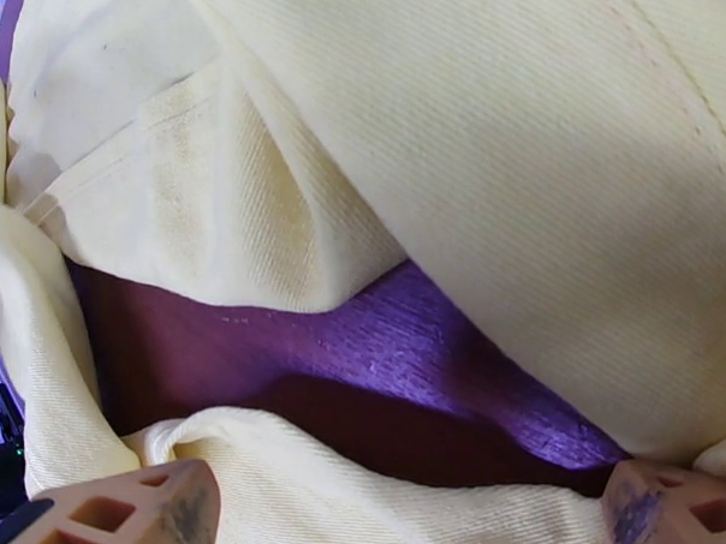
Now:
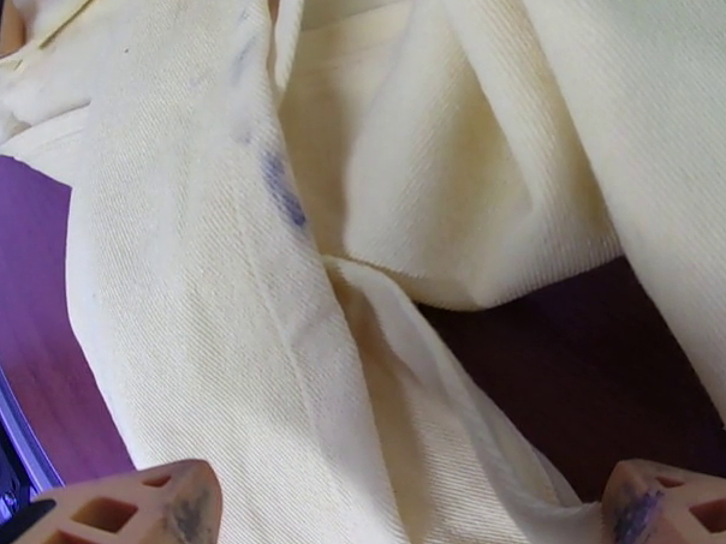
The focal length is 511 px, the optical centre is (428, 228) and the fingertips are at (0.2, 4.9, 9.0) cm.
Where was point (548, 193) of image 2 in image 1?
[319, 195]
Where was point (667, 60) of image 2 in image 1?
[373, 35]
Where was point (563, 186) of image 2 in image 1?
[331, 183]
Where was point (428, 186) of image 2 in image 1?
[260, 207]
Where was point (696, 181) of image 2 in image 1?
[423, 152]
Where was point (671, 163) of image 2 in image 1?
[393, 140]
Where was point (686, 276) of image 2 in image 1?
[439, 255]
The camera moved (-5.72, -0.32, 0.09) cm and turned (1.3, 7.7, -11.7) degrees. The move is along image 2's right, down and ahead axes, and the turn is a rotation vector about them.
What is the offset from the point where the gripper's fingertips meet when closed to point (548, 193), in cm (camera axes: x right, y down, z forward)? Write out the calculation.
Match in image 1: (319, 195)
Lens distortion: small
Corrected for the turn = (319, 195) rotated by (-1.3, -7.7, 11.7) degrees = (254, 176)
Shift in x = 254 − 548 = -294 px
Pixels from centre = 254 − 428 = -174 px
Depth = (focal length × move right − pixels from centre × move ahead) ÷ shift = (511 × (-5.72) − (-174) × 0.09) ÷ (-294) = (-2922.92 − (-15.66)) ÷ (-294) = -2907.26 ÷ (-294) = 9.9 cm
Right of the camera = (x − centre x) × depth ÷ focal length = (548 − 428) × 9.9 ÷ 511 = 2.3 cm
Down from the camera = (y − centre y) × depth ÷ focal length = (193 − 228) × 9.9 ÷ 511 = -0.7 cm
Offset = (right, down, depth) − fingertips = (2.3, -0.7, 9.9) − (0.2, 4.9, 9.0) = (2.1, -5.6, 0.9) cm
Between the fingers? no
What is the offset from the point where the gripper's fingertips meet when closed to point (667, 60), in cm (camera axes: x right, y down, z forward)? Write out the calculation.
Match in image 1: (373, 35)
Lens distortion: too large to triangulate
Estimated depth ≈ 7.8 cm
Right of the camera ≈ 4.2 cm
Down from the camera ≈ -3.0 cm
Offset = (right, down, depth) − fingertips = (4.2, -3.0, 7.8) − (0.2, 4.9, 9.0) = (4.0, -7.9, -1.2) cm
Between the fingers? no
